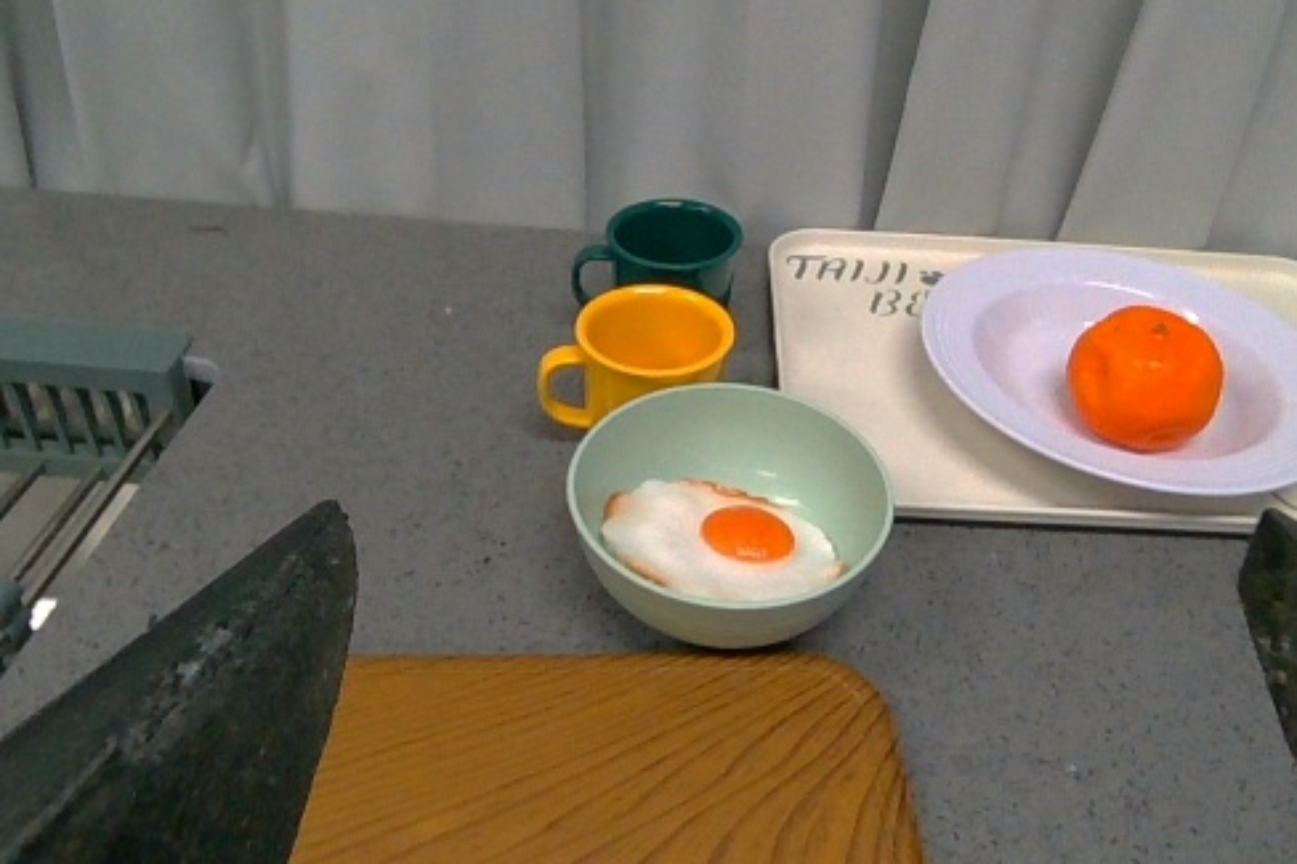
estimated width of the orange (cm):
7.4
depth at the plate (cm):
56.1
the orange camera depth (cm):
52.4
